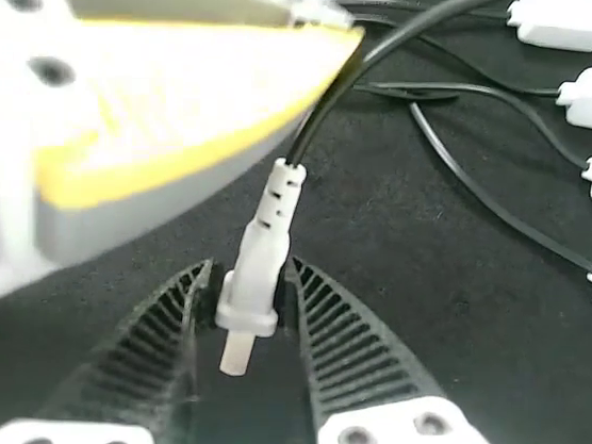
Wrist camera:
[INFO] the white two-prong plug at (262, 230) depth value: 11.8 centimetres
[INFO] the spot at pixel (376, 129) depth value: 25.6 centimetres
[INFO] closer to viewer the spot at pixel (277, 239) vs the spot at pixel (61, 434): The spot at pixel (61, 434)
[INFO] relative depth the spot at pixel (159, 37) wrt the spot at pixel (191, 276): -5.7 centimetres
